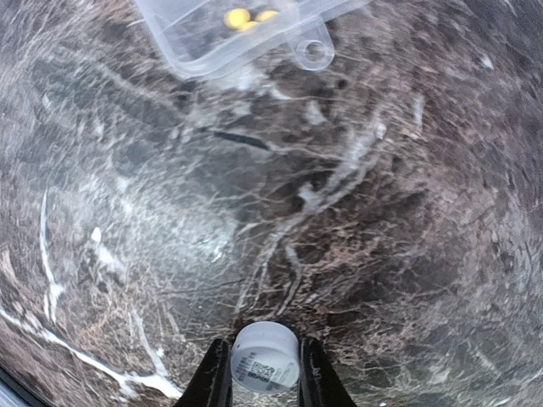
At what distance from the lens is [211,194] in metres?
0.086

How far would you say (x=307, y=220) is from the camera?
84 mm

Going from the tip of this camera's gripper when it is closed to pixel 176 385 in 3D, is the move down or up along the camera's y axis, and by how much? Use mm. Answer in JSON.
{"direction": "down", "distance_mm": 30}

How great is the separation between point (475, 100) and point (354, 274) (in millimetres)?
67

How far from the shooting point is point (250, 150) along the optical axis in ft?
0.268

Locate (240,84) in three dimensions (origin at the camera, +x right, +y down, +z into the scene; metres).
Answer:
(-0.006, -0.034, 0.077)

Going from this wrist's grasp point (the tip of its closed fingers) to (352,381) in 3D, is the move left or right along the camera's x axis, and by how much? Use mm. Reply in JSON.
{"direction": "right", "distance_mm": 35}

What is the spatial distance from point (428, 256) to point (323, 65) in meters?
0.066

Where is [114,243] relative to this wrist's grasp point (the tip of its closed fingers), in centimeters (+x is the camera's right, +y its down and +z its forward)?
(-5.5, -3.8, 0.2)

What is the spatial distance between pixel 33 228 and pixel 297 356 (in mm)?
121

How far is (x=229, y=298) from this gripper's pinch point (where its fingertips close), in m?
0.023

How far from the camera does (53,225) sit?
0.325ft

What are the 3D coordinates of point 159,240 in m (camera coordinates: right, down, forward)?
(-0.035, 0.012, 0.092)

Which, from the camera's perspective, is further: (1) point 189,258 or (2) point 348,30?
(1) point 189,258

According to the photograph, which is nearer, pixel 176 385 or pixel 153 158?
pixel 153 158

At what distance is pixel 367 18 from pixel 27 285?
0.184m

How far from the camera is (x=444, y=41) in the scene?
2.58 inches

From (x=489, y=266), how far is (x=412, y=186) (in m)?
0.045

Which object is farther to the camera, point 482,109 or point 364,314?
point 364,314

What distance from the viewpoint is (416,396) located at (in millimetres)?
96

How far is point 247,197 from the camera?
0.279ft

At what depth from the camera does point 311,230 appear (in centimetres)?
8.5

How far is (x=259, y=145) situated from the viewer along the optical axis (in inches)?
3.18

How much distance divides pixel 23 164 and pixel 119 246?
6.1 centimetres

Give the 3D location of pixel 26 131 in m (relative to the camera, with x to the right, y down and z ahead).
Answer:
(-0.099, -0.030, 0.091)
